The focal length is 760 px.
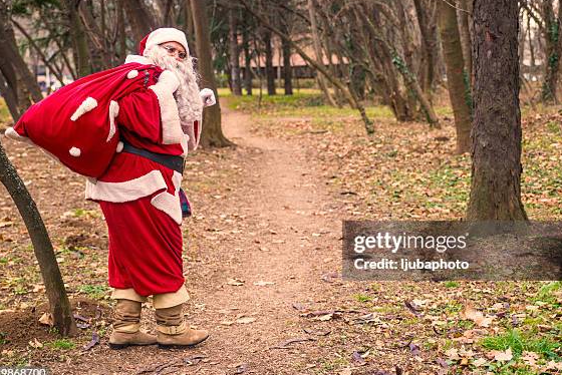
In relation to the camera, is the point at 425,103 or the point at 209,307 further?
the point at 425,103

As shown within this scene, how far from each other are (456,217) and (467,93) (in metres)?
5.88

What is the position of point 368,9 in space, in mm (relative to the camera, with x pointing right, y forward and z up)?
(2722, 23361, 5521)

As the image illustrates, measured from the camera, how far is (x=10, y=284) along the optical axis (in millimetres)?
7203

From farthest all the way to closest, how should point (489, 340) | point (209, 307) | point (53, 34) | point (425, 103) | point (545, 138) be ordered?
point (53, 34) → point (425, 103) → point (545, 138) → point (209, 307) → point (489, 340)

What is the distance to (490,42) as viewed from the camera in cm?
725

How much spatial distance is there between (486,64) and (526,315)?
2.77m

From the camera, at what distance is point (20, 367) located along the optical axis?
16.1 ft

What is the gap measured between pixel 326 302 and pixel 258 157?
10.7m

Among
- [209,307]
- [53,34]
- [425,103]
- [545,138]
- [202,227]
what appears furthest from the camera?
[53,34]

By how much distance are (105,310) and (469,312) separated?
291cm

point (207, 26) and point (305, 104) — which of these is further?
point (305, 104)

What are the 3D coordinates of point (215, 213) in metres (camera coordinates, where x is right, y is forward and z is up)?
(-0.96, 11.00, -0.37)

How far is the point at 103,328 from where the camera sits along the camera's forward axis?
229 inches

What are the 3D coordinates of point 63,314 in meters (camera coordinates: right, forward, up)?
(-1.57, 5.47, -0.92)

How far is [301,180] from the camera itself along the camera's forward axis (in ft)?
45.1

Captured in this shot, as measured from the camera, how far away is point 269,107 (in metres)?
35.6

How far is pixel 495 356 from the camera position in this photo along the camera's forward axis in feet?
15.7

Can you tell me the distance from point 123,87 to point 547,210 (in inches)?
240

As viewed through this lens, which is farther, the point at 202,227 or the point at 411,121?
the point at 411,121

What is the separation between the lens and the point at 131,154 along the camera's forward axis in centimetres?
520

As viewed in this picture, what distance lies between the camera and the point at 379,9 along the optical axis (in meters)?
26.2

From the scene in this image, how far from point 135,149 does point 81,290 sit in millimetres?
2252
